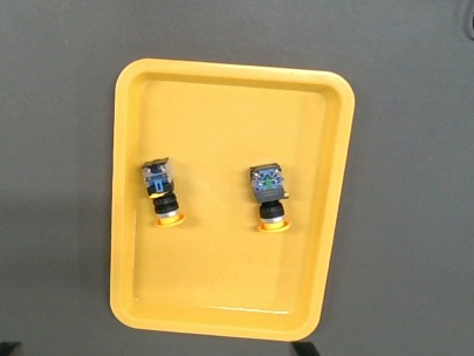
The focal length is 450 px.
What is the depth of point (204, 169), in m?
0.549
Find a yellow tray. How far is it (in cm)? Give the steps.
Position in the image: (227, 279)
Endpoints: (216, 335), (237, 66)
Size in pixels = sqrt((237 - 216)^2 + (335 - 66)^2) = 270 px
Actual size: about 33.0 cm
Depth = focal length * actual size / size in pixels = 450 * 33.0 / 270 = 55.0 cm
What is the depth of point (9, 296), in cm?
61.4
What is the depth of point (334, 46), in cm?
50.3
